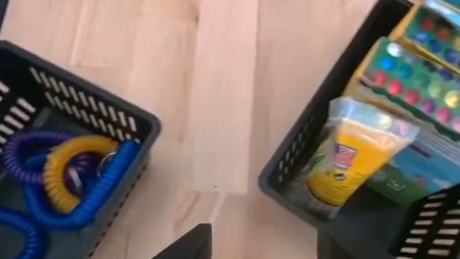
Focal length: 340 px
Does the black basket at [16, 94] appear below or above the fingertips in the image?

In the image, the black basket at [16, 94] is above the fingertips.

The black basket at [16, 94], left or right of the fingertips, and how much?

Close to 15.3 cm left.

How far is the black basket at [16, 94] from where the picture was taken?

21.8 cm, roughly.

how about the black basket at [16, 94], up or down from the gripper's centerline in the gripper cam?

Head up to aim at the black basket at [16, 94].

